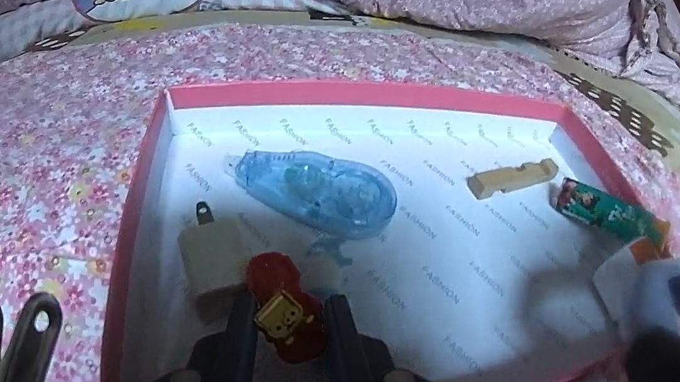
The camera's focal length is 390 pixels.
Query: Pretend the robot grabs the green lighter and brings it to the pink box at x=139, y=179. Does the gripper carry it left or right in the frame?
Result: left
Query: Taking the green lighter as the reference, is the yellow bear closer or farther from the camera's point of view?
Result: closer
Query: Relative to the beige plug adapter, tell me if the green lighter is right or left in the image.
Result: right
